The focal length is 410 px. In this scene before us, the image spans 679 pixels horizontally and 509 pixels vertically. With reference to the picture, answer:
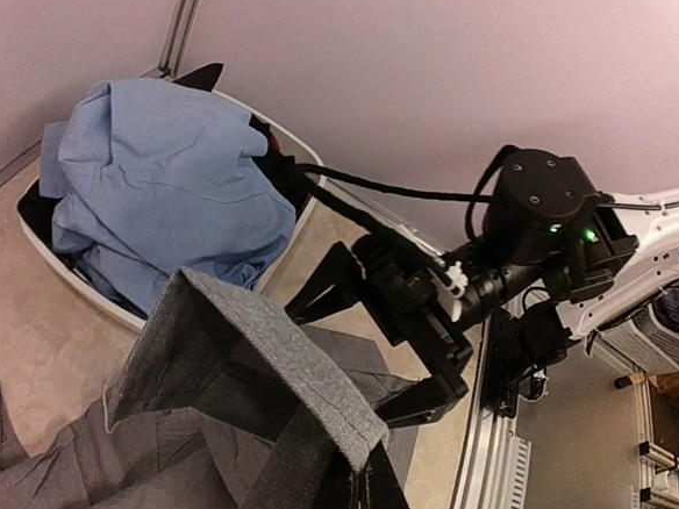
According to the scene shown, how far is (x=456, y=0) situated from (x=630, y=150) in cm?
35.9

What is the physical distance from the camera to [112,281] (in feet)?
1.123

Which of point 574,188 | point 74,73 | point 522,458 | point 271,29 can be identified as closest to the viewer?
point 574,188

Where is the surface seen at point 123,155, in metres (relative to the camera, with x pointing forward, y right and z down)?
(0.346, -0.205, -0.093)

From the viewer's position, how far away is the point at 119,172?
1.128 ft

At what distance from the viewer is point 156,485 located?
304mm

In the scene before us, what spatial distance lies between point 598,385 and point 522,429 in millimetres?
291

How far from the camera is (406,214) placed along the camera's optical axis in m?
0.756

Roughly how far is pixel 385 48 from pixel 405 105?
0.099 metres

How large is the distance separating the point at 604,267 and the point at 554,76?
384 millimetres

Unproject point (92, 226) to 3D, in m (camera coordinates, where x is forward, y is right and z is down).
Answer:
(0.326, -0.224, -0.025)

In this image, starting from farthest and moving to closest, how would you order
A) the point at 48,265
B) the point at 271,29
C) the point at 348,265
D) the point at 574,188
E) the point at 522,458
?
the point at 271,29 > the point at 522,458 > the point at 48,265 > the point at 348,265 > the point at 574,188

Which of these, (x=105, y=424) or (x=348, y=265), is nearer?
(x=348, y=265)

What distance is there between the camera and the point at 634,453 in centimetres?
64.3

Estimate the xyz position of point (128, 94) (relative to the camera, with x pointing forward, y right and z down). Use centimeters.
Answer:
(34.7, -20.9, -15.6)

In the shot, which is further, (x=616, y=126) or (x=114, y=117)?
(x=616, y=126)

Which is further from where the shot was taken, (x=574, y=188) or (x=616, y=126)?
(x=616, y=126)

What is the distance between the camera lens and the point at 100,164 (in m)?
0.336

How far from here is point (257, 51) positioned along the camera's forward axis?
0.642 m

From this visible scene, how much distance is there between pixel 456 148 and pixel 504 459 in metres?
0.495

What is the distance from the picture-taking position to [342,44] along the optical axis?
0.591 metres

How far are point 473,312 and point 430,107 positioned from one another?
43.6cm

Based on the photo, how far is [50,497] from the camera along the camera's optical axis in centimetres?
26.4
